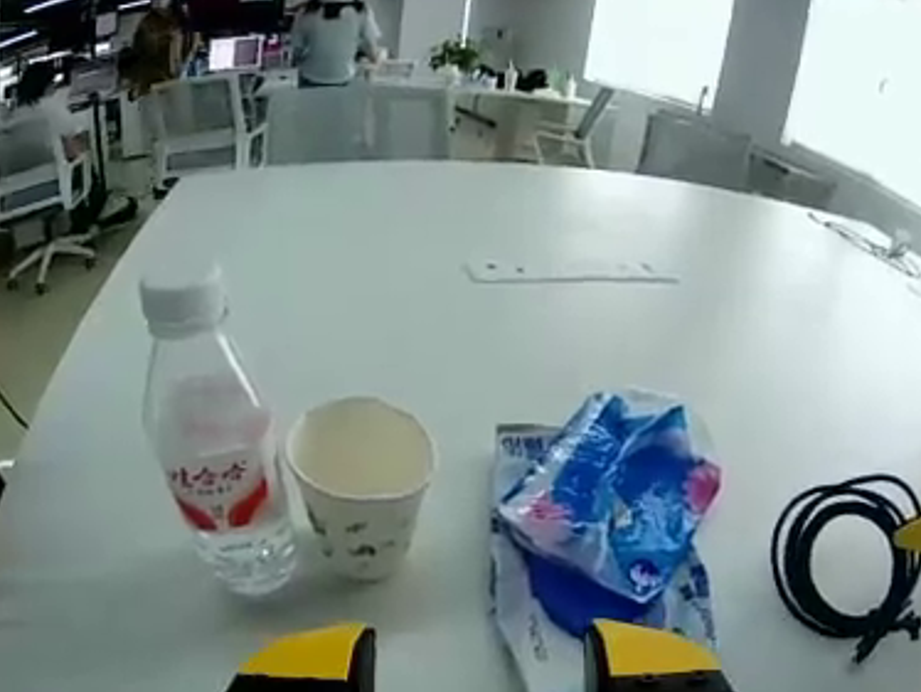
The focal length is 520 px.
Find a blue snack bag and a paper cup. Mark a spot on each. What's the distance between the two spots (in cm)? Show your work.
Blue snack bag: at (609, 506), depth ~ 28.8 cm
Paper cup: at (358, 454), depth ~ 26.5 cm
Offset in the image plane ~ 14.1 cm
Depth offset = 28.8 - 26.5 = 2.3 cm
Total distance = sqrt(offset in the image plane**2 + depth offset**2) = sqrt(14.1**2 + 2.3**2) = 14.3 cm
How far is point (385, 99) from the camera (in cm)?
105.3
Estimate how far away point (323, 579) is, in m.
0.266
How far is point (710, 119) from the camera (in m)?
2.766
